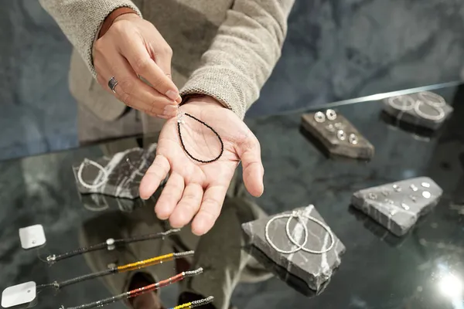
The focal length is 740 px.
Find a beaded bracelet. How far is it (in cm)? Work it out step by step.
Pixel: (119, 269)
Endpoints: (37, 288), (193, 251)
Span in the image = sqrt((193 - 37)^2 + (288 - 251)^2) = 160 px
Physical span ≈ 16.6 cm
Distance = focal length * physical span / span in the image = 740 * 16.6 / 160 = 76.8 cm
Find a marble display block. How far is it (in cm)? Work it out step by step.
Pixel: (300, 258)
Endpoints: (243, 223), (337, 266)
Span in the image = sqrt((337 - 243)^2 + (266 - 223)^2) = 103 px
Physical span ≈ 10.9 cm
Distance = focal length * physical span / span in the image = 740 * 10.9 / 103 = 78.3 cm
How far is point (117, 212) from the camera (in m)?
0.83
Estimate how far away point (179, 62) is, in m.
0.90
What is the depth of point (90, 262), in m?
0.76
